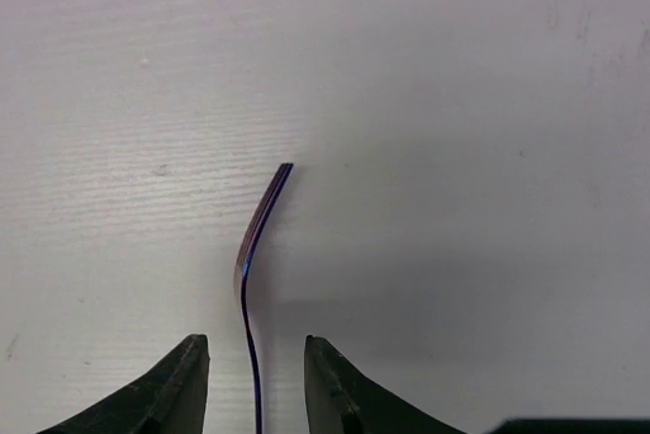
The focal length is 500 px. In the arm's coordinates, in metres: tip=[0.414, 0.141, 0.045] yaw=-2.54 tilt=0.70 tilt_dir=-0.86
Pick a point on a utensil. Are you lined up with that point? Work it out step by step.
Utensil: pixel (242, 274)
Where the gripper would land if lowered vertically: (266, 313)
Gap right in the picture: about -0.008 m
Gap up in the picture: about 0.014 m
Picture right, in the arm's axes = (cos(yaw), sin(yaw)) = (cos(-2.54), sin(-2.54)) = (-0.824, -0.566)
Picture up, in the arm's axes = (-sin(yaw), cos(yaw)) = (0.566, -0.824)
Move = gap right * picture right + gap up * picture up = -0.008 * (-0.824, -0.566) + 0.014 * (0.566, -0.824) = (0.015, -0.007) m
New position = tip + move = (0.414, 0.141) + (0.015, -0.007) = (0.429, 0.134) m
Distance to move = sqrt(0.015^2 + (-0.007)^2) = 0.017 m
Lined up (within 0.02 m)? 0.017 < 0.02, so yes
